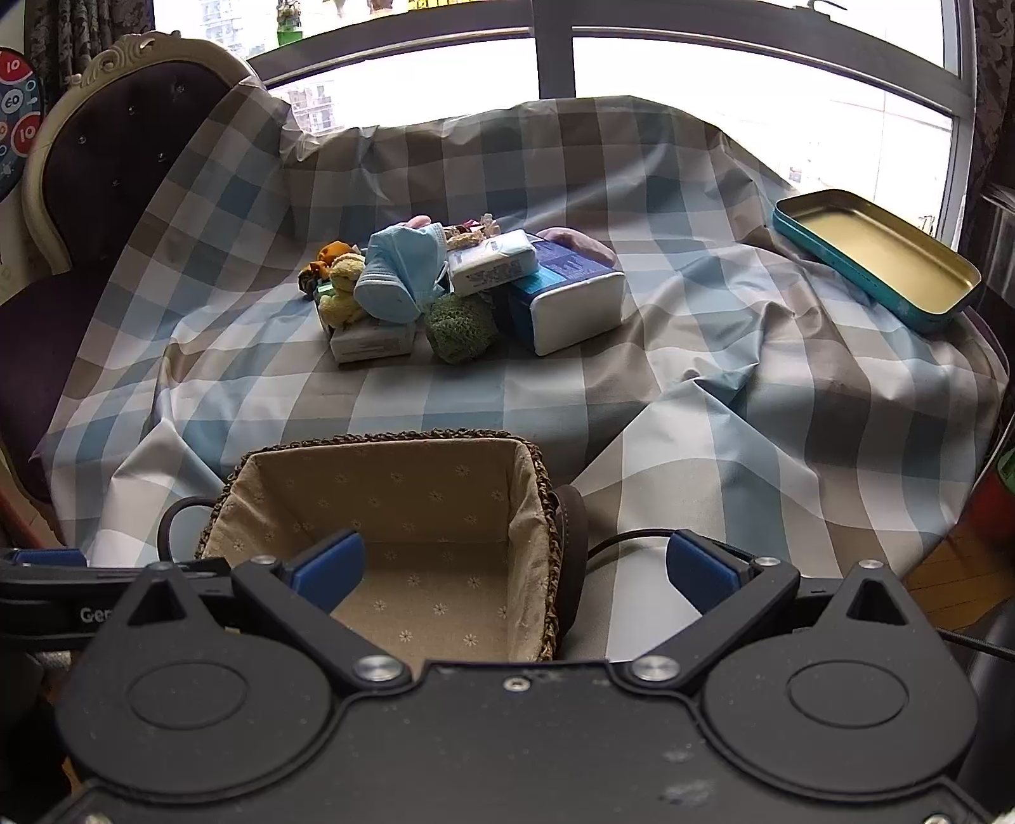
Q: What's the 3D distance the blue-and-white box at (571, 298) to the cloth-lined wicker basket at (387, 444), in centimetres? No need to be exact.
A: 19 cm
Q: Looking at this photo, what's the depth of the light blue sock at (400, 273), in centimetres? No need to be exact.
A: 39 cm
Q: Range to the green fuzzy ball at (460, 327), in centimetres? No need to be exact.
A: 38 cm
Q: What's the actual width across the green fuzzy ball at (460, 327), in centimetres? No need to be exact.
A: 6 cm
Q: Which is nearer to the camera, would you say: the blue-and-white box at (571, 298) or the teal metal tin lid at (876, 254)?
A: The blue-and-white box
